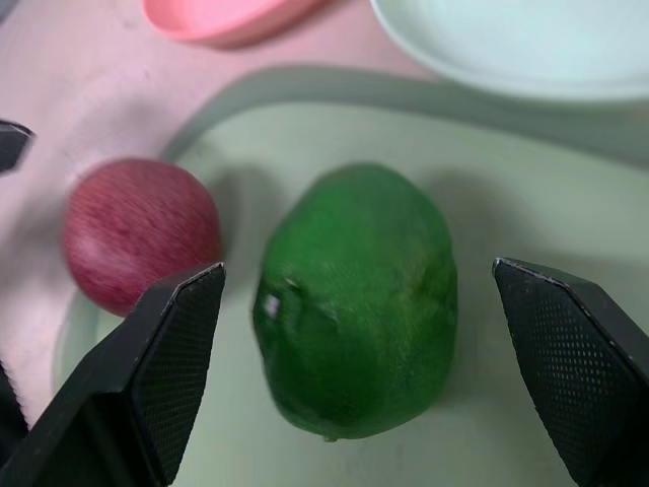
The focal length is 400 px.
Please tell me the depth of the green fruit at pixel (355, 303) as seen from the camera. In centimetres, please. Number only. 8.7
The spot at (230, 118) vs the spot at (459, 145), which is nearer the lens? spot at (459, 145)
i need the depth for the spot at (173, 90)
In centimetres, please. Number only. 25.8
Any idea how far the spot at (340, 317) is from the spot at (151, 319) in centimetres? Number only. 3.8
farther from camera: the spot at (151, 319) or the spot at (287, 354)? spot at (287, 354)
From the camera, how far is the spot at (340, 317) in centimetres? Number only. 8.6
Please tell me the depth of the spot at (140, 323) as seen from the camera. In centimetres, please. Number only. 6.7
